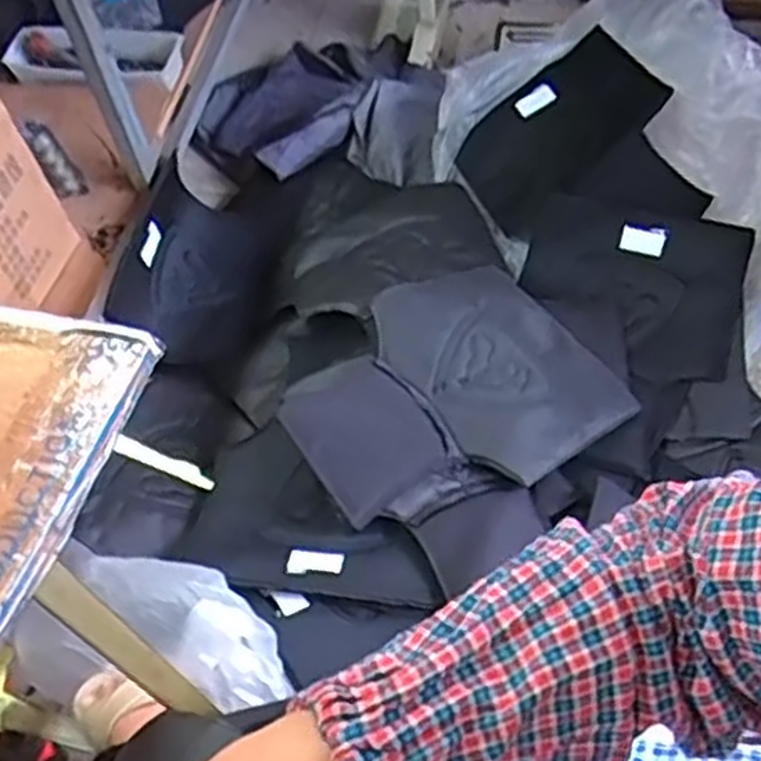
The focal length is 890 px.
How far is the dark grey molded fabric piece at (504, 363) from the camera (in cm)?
125.1
